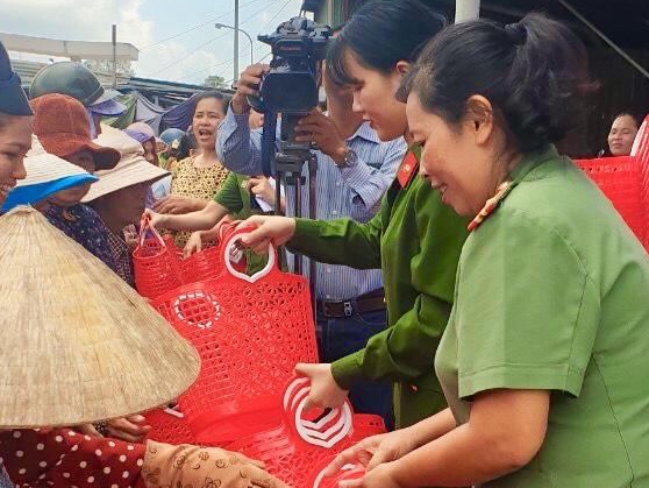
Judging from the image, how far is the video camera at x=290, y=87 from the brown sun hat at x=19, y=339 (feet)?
5.7 feet.
